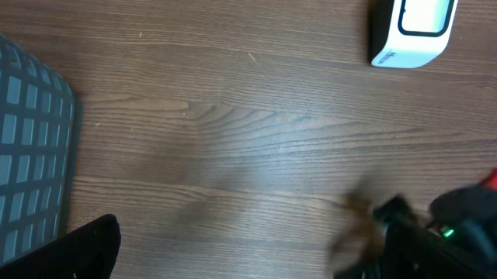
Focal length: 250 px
the white barcode scanner at pixel 411,22 distance (gripper tips) (cm): 38.9
side offset from the gripper to the grey plastic basket at pixel 36,98 (cm): 22.7 to the left
the grey plastic basket at pixel 36,98 depth along approach from the jaw tips (cm): 18.7
